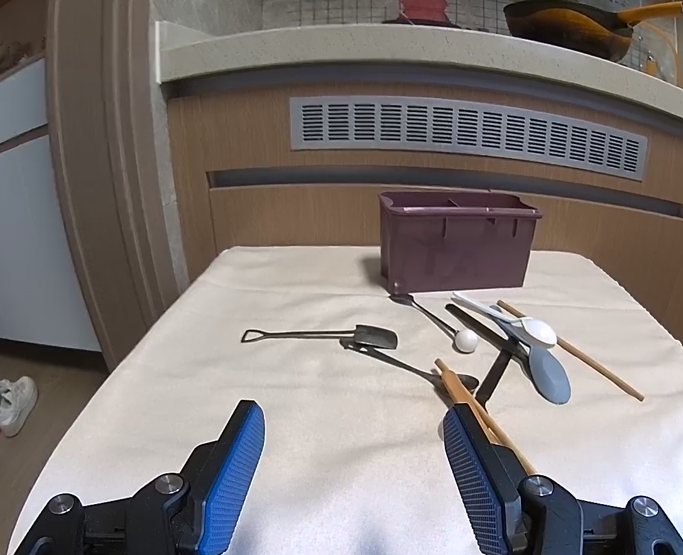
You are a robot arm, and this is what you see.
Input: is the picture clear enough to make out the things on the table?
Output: yes, it's fairly sharp and evenly lit, though the wide lens bends the edges a bit.
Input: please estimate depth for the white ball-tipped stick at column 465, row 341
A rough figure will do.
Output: approximately 13 inches
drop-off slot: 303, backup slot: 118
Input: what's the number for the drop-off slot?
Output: the drop-off slot is 303.
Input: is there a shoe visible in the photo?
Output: yes, a light-coloured shoe shows at the left edge.
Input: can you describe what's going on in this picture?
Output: a two-fingered gripper is reaching over a table with a cream cloth, where several spoons, sticks and other utensils are scattered around. an open plastic bin stands toward the back of the table. behind it there's a wood-look kitchen cabinet with a vent grille and a counter on top.
